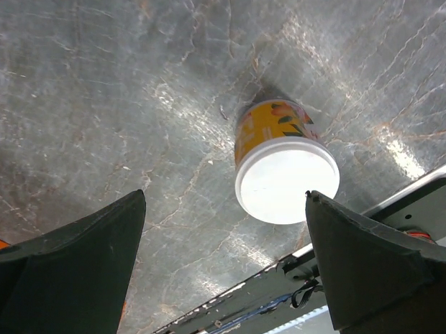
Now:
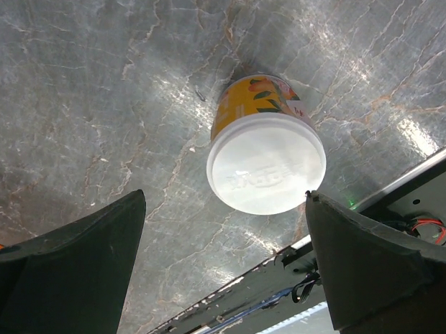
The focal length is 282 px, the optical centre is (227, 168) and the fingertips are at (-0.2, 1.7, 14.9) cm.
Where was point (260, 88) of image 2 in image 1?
[281, 113]
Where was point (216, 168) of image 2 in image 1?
[245, 182]
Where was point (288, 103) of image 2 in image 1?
[306, 126]
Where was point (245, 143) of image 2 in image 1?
[273, 162]
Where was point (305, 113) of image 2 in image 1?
[319, 136]
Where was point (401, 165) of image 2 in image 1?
[396, 183]
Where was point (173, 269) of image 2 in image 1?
[179, 274]
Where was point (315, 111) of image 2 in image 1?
[324, 133]
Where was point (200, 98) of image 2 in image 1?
[223, 116]
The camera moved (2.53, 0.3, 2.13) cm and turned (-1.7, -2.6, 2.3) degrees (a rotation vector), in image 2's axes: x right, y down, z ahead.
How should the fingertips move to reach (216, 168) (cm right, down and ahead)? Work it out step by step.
Same point in image 1: (245, 182)
Lens distortion: small
Without the rotation = (245, 182) rotated by (1.7, 2.6, -2.3) degrees = (258, 173)
Shift in x = 258 - 216 = 42 px
Pixels from centre = 258 - 227 = 31 px
Depth = (focal length * move right - pixels from centre * move ahead) / shift = (282 * 2.53 - 31 * 2.13) / 42 = (713.46 - 66.03) / 42 = 647.43 / 42 = 15.4 cm
Right of the camera = (x - centre x) * depth / focal length = (216 - 227) * 15.4 / 282 = -0.6 cm
Down from the camera = (y - centre y) * depth / focal length = (168 - 168) * 15.4 / 282 = 0.0 cm
From the fingertips = (right, down, depth) - fingertips = (-0.6, 0.0, 15.4) - (-0.2, 1.7, 14.9) = (-0.4, -1.7, 0.5) cm
Between the fingers? no
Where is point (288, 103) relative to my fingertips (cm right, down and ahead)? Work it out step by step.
Same point in image 1: (306, 126)
Lens distortion: small
Without the rotation = (306, 126) rotated by (1.7, 2.6, -2.3) degrees = (318, 113)
Shift in x = 318 - 288 = 30 px
Pixels from centre = 318 - 227 = 91 px
Depth = (focal length * move right - pixels from centre * move ahead) / shift = (282 * 2.53 - 91 * 2.13) / 30 = (713.46 - 193.83) / 30 = 519.63 / 30 = 17.3 cm
Right of the camera = (x - centre x) * depth / focal length = (288 - 227) * 17.3 / 282 = 3.7 cm
Down from the camera = (y - centre y) * depth / focal length = (103 - 168) * 17.3 / 282 = -4.0 cm
From the fingertips = (right, down, depth) - fingertips = (3.7, -4.0, 17.3) - (-0.2, 1.7, 14.9) = (3.9, -5.7, 2.4) cm
Between the fingers? no
